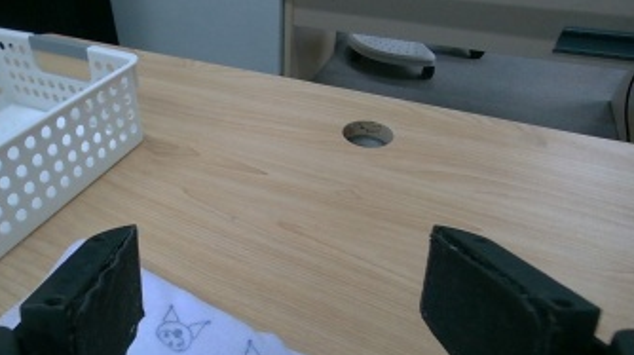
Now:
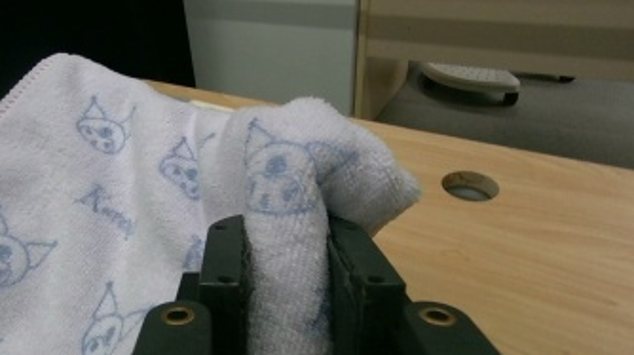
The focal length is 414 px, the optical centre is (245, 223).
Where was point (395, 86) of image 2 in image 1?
[323, 57]
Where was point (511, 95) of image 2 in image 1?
[428, 69]
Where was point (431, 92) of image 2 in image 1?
[358, 65]
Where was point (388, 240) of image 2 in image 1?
[286, 183]
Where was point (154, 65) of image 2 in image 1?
[73, 27]
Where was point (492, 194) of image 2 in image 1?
[387, 141]
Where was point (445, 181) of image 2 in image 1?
[346, 130]
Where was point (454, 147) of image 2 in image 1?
[357, 99]
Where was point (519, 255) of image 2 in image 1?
[404, 192]
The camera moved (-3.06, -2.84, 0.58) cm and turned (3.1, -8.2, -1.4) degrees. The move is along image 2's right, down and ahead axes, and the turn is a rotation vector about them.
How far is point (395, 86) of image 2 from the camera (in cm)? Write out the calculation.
Same point in image 1: (323, 57)
Lens distortion: small
Corrected for the turn = (323, 57) rotated by (-3.1, 8.2, 1.4) degrees = (388, 79)
Disparity in x = 388 - 395 = -7 px, too small to triangulate
Depth by eye ≈ 179.6 cm
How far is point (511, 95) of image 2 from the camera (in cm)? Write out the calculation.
Same point in image 1: (428, 69)
Lens distortion: small
Corrected for the turn = (428, 69) rotated by (-3.1, 8.2, 1.4) degrees = (504, 89)
Disparity in x = 504 - 511 = -7 px, too small to triangulate
Depth by eye ≈ 163.7 cm
